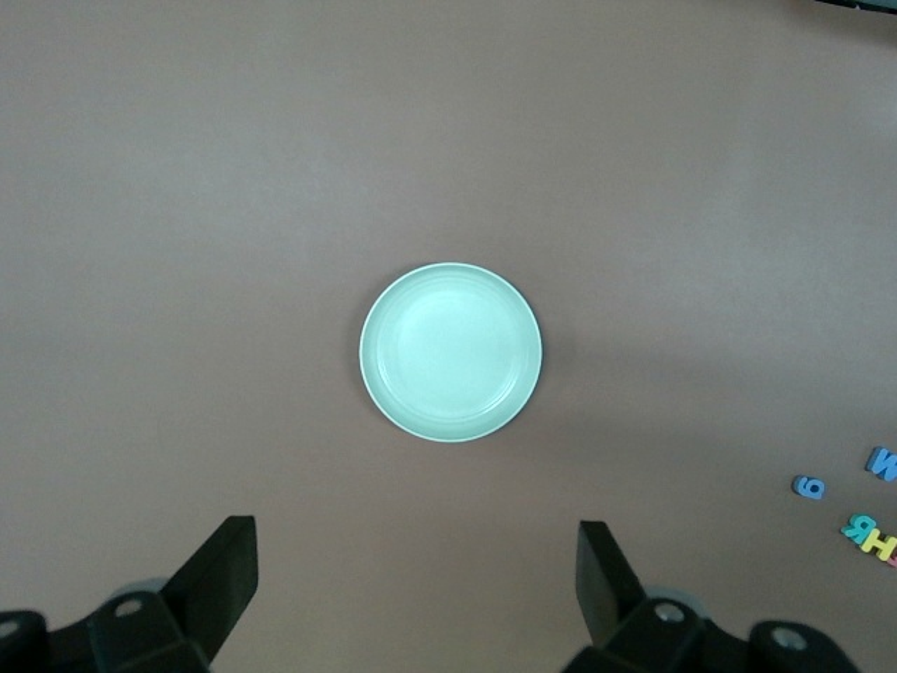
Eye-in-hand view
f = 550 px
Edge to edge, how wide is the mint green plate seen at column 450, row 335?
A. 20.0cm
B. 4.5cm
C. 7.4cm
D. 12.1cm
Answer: A.
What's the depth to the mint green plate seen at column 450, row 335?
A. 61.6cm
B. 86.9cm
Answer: A.
